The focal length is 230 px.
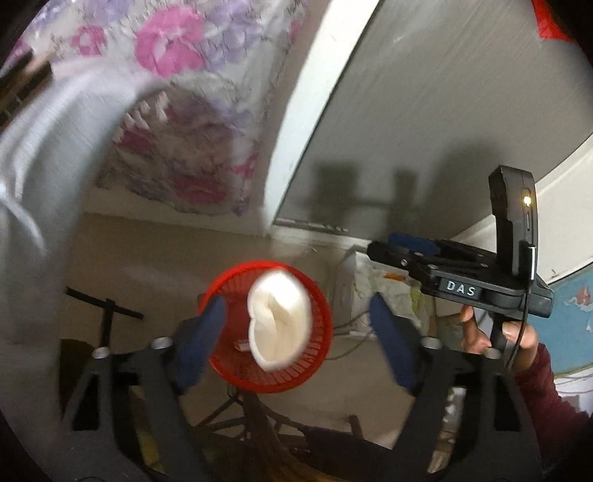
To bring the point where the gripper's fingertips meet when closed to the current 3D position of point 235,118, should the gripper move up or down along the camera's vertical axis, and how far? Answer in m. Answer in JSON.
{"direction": "up", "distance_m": 0.184}

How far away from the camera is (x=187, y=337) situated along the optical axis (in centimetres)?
7.7

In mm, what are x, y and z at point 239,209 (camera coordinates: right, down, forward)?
(-121, -57, 468)

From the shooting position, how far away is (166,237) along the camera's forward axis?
73.3 centimetres

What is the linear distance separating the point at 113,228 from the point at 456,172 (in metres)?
1.165

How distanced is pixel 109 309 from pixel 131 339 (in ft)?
0.598

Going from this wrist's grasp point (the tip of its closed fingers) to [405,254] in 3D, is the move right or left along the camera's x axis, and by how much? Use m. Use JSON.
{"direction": "right", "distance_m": 0.086}

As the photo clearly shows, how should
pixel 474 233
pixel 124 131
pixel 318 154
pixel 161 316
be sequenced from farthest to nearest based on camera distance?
pixel 474 233
pixel 161 316
pixel 318 154
pixel 124 131

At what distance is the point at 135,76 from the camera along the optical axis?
4.08 inches

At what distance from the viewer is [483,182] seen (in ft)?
1.636

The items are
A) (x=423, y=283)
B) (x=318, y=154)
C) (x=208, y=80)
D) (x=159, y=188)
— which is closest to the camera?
(x=423, y=283)

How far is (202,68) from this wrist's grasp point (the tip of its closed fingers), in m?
0.252

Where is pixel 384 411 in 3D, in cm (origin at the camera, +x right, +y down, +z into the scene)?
(34.4, 68.3, 65.0)

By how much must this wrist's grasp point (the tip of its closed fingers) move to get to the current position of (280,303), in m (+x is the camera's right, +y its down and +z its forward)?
(-0.028, 0.079, 0.249)

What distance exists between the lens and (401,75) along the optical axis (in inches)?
11.44

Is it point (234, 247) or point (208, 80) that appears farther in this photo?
point (234, 247)

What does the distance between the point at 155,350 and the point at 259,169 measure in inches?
18.62

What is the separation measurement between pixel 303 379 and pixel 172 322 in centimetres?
53.0

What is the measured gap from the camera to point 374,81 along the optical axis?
0.312 meters

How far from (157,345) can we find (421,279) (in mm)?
159

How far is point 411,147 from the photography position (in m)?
0.443

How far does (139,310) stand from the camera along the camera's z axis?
60.7 centimetres

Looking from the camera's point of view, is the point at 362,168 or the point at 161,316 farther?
the point at 161,316

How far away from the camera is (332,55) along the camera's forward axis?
0.248 metres

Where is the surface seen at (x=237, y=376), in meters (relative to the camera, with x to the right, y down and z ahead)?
(-0.091, 0.214, 0.294)

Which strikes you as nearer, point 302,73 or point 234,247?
point 302,73

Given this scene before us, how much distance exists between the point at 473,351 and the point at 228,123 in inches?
14.70
